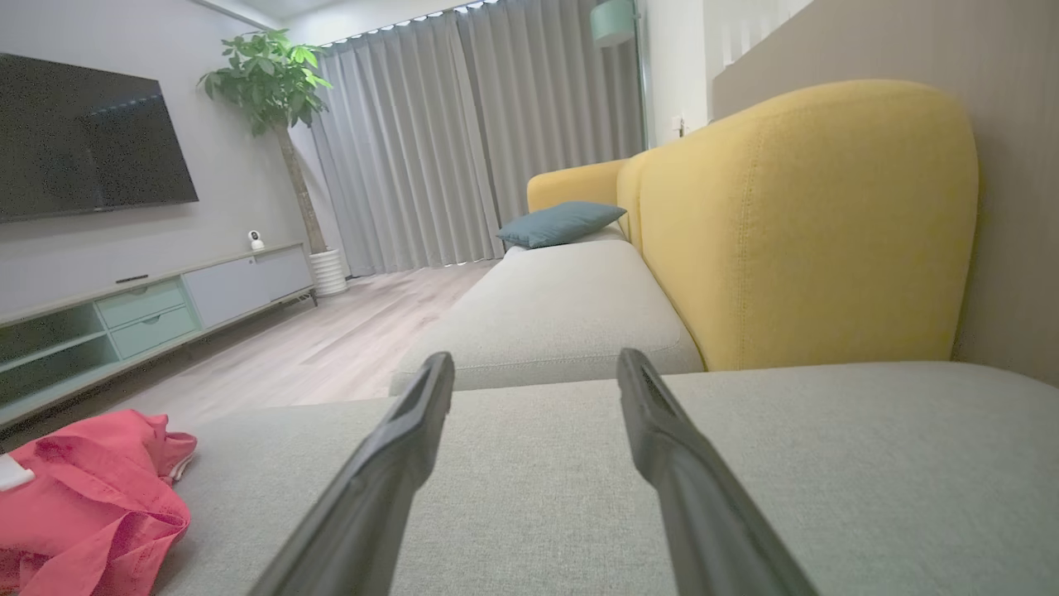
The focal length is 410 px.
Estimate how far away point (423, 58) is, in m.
3.432
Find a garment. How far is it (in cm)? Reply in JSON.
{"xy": [93, 522], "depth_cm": 32.6}
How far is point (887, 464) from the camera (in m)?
0.289
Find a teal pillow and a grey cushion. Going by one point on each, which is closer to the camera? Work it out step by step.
Teal pillow: pixel (553, 226), depth ~ 173.4 cm
Grey cushion: pixel (567, 303), depth ~ 85.0 cm
Compare the depths: 85.0 < 173.4
Answer: grey cushion
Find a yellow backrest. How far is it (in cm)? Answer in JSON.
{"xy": [807, 209], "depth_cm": 49.0}
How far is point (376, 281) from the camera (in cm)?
381.6
